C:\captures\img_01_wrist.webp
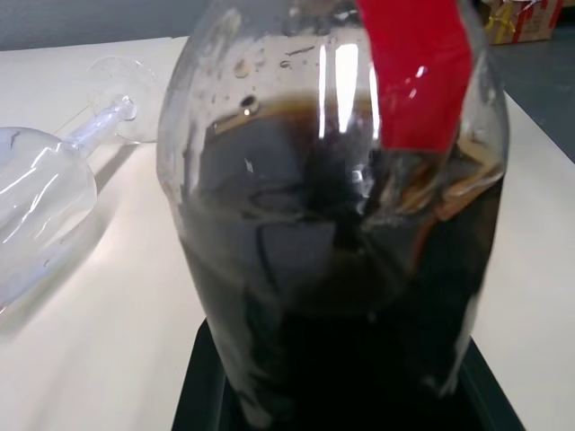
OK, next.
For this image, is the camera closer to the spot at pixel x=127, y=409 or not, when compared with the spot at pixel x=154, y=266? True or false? true
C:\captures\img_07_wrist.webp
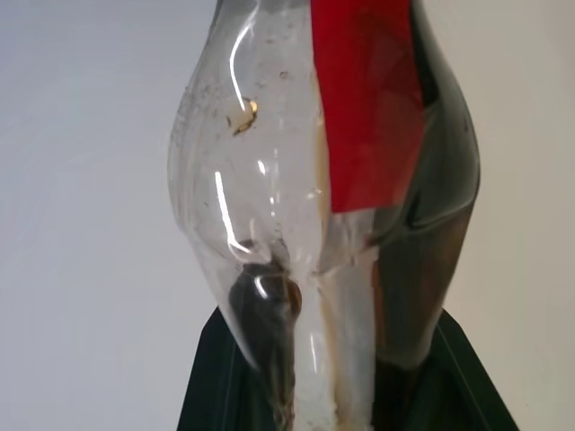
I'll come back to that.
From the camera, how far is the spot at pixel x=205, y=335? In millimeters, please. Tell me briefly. 73mm, roughly.
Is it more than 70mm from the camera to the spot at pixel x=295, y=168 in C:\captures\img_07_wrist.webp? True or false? true
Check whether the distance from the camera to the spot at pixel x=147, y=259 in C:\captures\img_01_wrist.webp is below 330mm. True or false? true
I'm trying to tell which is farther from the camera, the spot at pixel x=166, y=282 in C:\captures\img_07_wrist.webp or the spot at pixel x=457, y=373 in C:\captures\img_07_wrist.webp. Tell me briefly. The spot at pixel x=166, y=282 in C:\captures\img_07_wrist.webp, by depth.
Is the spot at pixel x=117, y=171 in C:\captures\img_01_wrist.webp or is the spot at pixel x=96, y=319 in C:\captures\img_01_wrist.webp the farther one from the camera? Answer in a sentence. The spot at pixel x=117, y=171 in C:\captures\img_01_wrist.webp is farther.
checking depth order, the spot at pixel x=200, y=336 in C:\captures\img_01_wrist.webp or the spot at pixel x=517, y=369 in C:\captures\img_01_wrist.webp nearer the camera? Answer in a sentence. Pretty sure it's the spot at pixel x=200, y=336 in C:\captures\img_01_wrist.webp.
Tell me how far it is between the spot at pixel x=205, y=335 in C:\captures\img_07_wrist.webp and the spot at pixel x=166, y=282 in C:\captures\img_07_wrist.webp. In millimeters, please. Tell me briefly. Roughly 140mm in a straight line.
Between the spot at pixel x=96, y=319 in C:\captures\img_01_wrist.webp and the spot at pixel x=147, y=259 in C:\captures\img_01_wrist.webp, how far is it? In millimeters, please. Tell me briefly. approx 41mm
